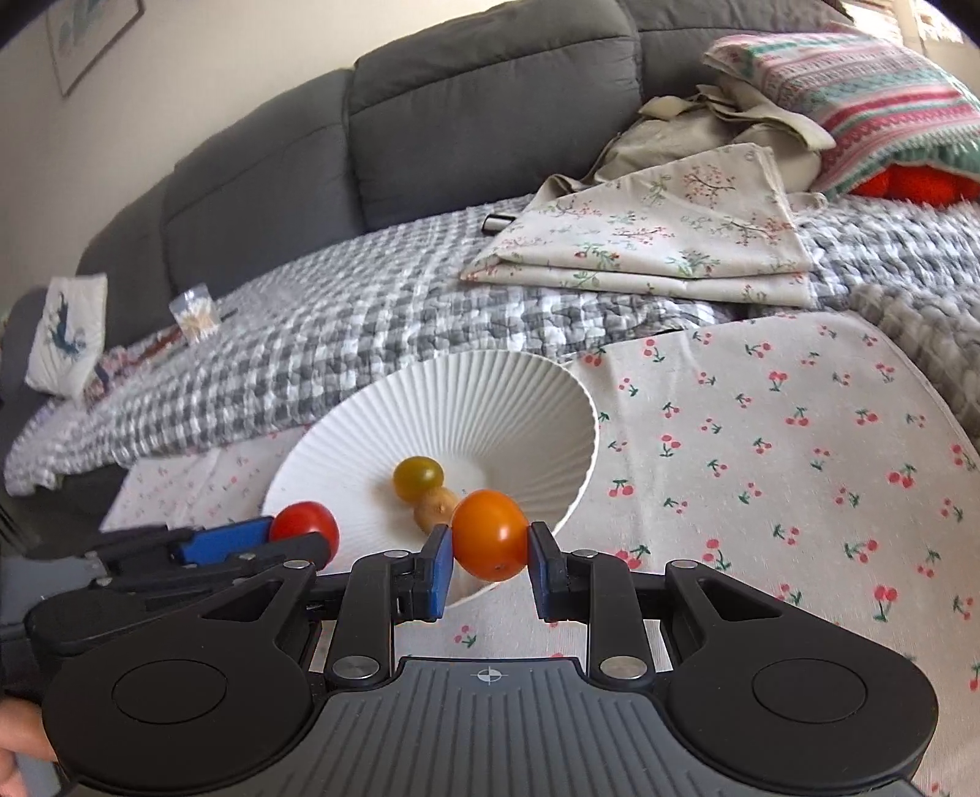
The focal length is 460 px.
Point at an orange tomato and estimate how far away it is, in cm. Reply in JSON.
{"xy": [488, 524], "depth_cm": 13.7}
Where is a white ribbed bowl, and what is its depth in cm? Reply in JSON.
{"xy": [508, 422], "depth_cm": 29.7}
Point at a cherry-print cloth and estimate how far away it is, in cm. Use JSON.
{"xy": [784, 452], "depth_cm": 21.8}
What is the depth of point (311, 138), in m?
0.775
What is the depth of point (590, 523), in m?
0.241
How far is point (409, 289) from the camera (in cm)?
44.8
